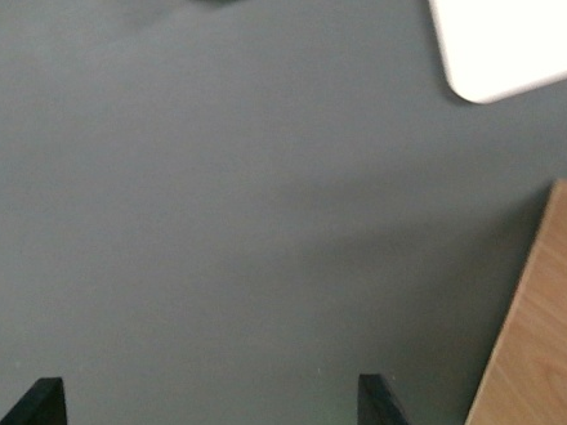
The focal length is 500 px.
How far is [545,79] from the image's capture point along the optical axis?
55.9 cm

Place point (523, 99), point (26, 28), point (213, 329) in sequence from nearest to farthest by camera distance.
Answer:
point (26, 28)
point (523, 99)
point (213, 329)

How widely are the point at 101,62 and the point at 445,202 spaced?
0.41m

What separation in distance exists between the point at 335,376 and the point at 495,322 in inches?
8.22

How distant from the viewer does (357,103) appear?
554mm

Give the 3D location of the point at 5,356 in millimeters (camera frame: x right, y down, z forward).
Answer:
(-356, 185, 610)

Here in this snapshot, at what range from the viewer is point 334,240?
23.38 inches

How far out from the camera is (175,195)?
0.57m

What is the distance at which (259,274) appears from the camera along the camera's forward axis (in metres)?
0.60

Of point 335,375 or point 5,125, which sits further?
point 335,375

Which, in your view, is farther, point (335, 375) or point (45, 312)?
point (335, 375)

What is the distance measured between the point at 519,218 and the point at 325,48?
0.982 feet

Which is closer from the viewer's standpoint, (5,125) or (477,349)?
(5,125)

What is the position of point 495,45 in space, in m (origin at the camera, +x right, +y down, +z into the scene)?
(0.222, -0.176, 0.546)

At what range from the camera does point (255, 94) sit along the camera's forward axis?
54.4 cm

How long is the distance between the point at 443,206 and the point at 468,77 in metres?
0.14

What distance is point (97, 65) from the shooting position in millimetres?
523

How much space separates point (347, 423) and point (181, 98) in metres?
0.47

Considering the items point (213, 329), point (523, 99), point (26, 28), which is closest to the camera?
point (26, 28)

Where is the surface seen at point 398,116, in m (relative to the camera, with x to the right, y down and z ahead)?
(0.125, -0.105, 0.561)

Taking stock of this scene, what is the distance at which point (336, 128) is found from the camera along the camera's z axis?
0.56 m

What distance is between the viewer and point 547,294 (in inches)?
22.15

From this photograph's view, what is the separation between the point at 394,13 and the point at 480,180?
209 mm
